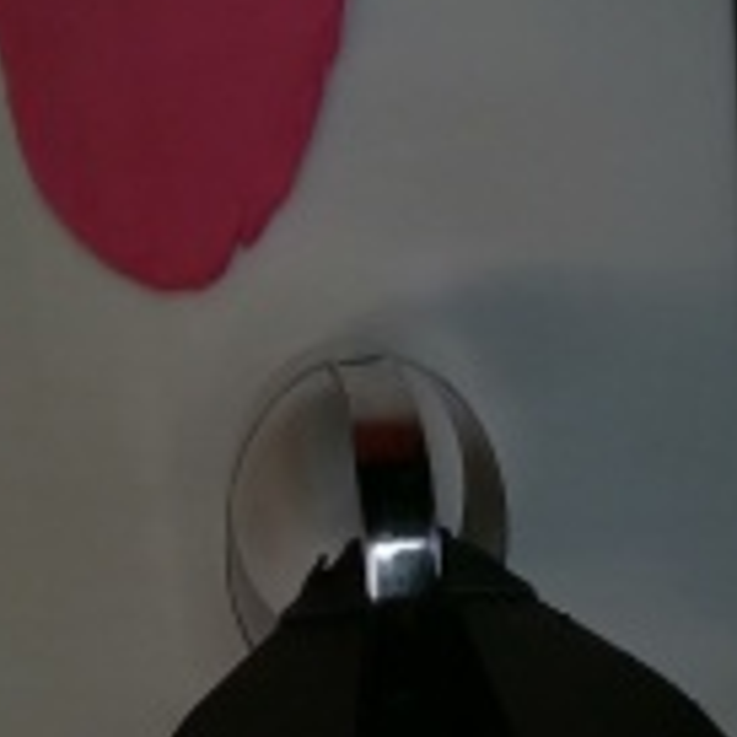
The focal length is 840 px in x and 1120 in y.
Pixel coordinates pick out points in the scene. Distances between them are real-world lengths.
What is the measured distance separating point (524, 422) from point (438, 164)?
0.056m

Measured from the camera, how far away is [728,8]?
0.223 meters

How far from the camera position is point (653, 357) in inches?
9.00

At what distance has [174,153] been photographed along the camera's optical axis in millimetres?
214

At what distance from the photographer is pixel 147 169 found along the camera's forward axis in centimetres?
21.4

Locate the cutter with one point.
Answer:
(384, 454)

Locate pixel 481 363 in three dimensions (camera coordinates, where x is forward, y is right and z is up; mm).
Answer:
(226, 30, 1)

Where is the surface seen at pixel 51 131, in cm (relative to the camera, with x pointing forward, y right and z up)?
(21.2, -7.9, 4.4)

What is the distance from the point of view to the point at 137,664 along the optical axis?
22.7 centimetres

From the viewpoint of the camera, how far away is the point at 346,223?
0.221m

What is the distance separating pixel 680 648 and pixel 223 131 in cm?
16.4

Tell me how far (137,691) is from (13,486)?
54mm

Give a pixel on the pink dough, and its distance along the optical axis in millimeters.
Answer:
(164, 40), 212 millimeters

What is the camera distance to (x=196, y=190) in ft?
0.708

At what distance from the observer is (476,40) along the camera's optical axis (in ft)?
0.717

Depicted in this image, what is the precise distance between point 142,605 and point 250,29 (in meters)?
0.116
